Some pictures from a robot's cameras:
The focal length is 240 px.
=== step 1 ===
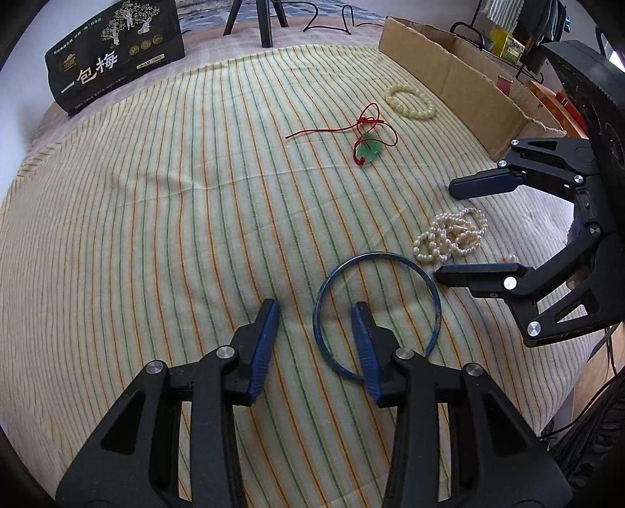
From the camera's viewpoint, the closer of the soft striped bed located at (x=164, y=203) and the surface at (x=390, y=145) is the soft striped bed located at (x=164, y=203).
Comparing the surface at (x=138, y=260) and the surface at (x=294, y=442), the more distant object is the surface at (x=138, y=260).
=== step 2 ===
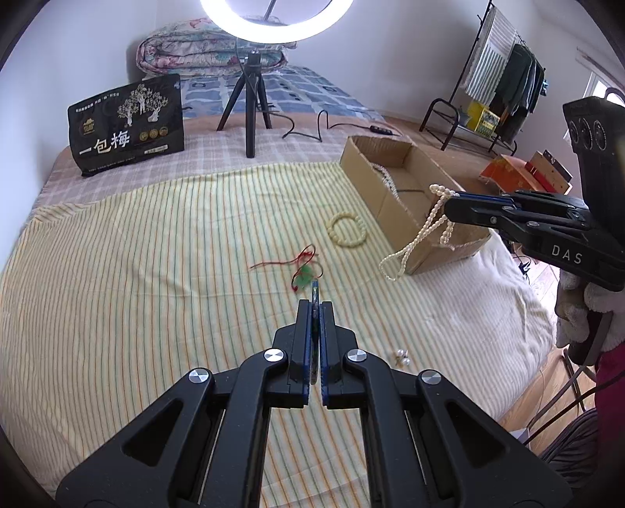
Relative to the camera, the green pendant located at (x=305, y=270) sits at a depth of 270 mm.
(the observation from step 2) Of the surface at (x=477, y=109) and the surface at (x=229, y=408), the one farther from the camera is the surface at (x=477, y=109).
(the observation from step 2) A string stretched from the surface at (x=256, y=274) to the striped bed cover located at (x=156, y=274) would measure 115 mm.
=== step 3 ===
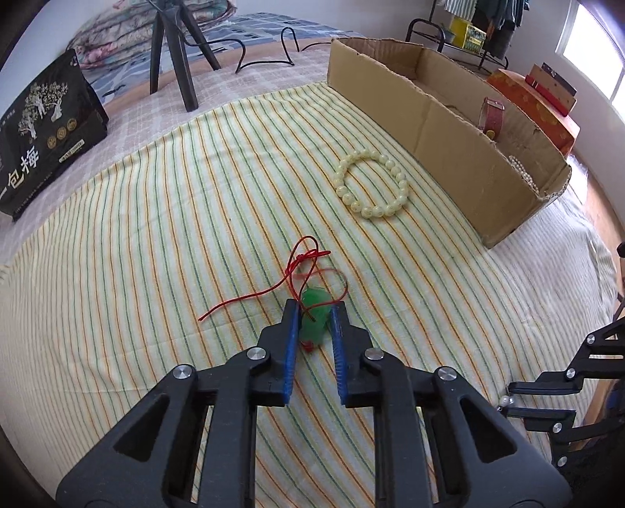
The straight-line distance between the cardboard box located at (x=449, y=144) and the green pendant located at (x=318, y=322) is 145 mm.
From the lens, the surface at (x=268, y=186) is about 158 mm away.
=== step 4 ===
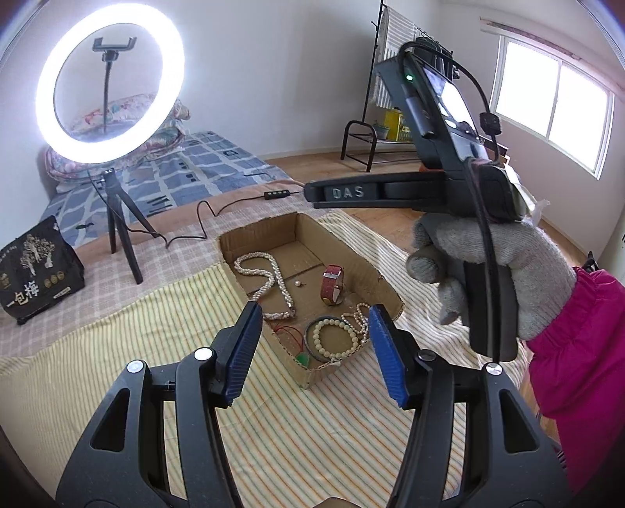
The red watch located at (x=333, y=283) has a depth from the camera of 319 mm.
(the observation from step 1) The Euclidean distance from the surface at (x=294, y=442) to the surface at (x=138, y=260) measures 130 mm.
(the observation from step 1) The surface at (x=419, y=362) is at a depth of 71 mm.
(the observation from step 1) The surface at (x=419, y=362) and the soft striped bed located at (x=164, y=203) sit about 159 mm from each other.
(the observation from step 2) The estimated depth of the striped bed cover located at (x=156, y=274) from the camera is 224 mm.
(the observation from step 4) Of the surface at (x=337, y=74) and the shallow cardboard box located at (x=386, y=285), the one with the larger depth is the surface at (x=337, y=74).
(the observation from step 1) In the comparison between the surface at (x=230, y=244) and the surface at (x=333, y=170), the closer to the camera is the surface at (x=230, y=244).
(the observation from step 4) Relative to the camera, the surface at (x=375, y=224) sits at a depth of 1204 mm.
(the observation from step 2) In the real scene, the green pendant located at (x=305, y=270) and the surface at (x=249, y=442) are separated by 232 mm, point to point.
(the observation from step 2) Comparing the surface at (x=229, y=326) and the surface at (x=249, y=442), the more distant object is the surface at (x=229, y=326).
